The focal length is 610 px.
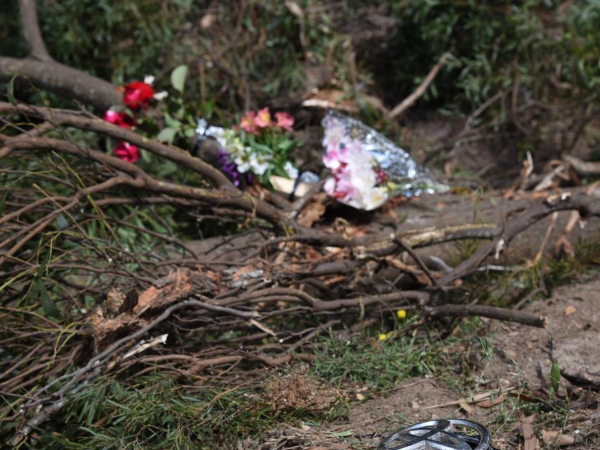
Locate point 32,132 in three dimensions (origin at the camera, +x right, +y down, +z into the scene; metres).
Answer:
(-1.08, -0.37, 2.51)

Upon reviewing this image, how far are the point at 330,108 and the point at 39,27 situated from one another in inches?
93.5

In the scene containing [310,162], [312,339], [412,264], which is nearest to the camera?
[312,339]

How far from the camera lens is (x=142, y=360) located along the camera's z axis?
7.17ft

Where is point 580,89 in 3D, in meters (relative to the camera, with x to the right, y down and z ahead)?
(2.13, -1.03, 4.58)

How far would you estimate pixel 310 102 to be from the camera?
4.40 m

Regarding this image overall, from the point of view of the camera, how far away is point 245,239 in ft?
9.87

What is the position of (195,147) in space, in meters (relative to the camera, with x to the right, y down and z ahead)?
(-0.63, -0.47, 3.72)

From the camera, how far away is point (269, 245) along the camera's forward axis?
272 centimetres

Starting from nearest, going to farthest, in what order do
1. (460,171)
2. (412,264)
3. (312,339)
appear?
(312,339) < (412,264) < (460,171)

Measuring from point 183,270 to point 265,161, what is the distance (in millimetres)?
1297

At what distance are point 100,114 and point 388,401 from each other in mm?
2783

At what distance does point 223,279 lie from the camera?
2.47 metres

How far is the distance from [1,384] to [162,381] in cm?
54

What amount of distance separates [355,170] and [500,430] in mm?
1767

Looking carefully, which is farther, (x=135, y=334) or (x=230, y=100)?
(x=230, y=100)

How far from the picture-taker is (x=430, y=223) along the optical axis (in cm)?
328

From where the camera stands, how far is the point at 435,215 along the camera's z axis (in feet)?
10.9

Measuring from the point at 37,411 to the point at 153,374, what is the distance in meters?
0.39

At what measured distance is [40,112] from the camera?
2.59m

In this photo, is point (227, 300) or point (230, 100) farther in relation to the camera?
point (230, 100)

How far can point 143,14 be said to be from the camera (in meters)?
4.78

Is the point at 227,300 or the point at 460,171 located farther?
the point at 460,171
